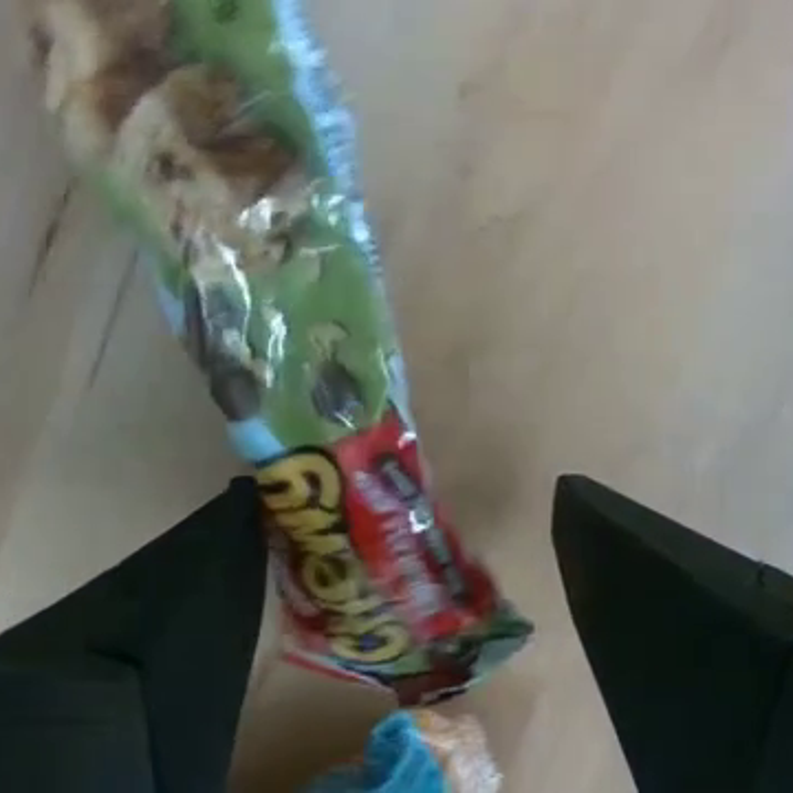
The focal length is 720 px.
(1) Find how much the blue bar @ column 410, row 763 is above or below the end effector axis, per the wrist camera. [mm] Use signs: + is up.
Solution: -31
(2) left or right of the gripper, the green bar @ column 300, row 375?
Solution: left
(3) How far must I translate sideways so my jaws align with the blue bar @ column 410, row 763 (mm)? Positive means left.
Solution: +3
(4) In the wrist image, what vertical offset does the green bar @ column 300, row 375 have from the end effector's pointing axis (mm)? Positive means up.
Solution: +28
